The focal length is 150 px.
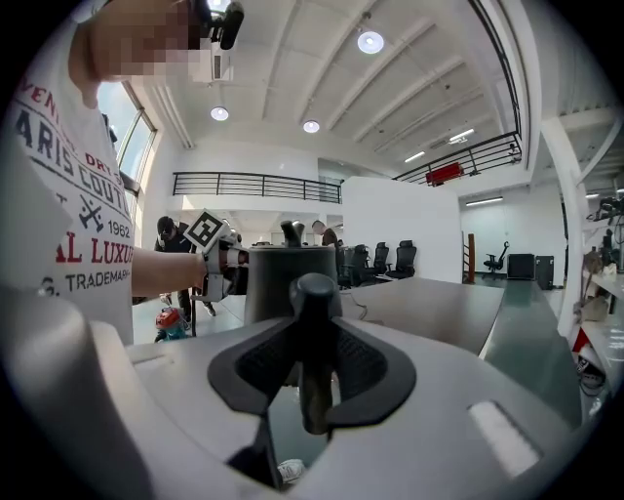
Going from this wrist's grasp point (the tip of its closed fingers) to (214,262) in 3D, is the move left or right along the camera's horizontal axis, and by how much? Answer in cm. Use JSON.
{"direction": "left", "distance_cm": 15.7}

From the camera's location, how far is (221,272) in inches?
8.77

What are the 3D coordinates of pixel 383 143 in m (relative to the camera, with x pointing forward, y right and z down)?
(5.411, 3.073, -4.584)

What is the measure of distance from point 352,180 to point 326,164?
1.785 meters

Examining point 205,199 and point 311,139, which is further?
point 311,139

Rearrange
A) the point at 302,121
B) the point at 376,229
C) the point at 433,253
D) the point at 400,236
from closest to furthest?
the point at 433,253
the point at 400,236
the point at 376,229
the point at 302,121

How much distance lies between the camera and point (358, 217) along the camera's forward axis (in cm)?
433.4

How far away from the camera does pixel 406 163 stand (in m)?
6.360

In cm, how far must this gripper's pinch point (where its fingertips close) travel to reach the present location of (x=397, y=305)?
66.5

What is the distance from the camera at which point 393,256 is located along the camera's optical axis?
10.494ft

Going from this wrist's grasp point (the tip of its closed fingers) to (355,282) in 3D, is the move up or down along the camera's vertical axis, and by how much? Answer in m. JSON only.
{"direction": "down", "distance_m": 0.577}

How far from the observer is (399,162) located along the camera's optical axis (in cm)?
669.9

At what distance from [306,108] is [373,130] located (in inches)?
110.70

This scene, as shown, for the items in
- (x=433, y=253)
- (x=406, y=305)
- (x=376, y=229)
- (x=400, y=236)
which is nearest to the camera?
(x=406, y=305)

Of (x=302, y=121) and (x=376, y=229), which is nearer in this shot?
(x=376, y=229)

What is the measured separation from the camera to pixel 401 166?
674.3 cm

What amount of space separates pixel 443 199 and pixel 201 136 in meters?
6.799

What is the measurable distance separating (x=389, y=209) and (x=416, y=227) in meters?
0.846

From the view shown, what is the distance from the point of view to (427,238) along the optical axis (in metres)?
2.499

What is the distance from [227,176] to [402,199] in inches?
188.81

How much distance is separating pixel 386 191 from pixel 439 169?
6.290 ft

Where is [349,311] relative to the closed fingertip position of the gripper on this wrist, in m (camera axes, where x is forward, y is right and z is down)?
(0.493, 0.159, 0.228)

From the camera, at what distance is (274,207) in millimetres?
4257

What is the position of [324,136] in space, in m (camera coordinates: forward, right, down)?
(5.029, 0.384, -4.345)

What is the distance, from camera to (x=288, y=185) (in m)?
4.560

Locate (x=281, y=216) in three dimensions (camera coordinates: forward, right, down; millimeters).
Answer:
(4936, -1139, -1030)

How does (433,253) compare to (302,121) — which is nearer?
(433,253)
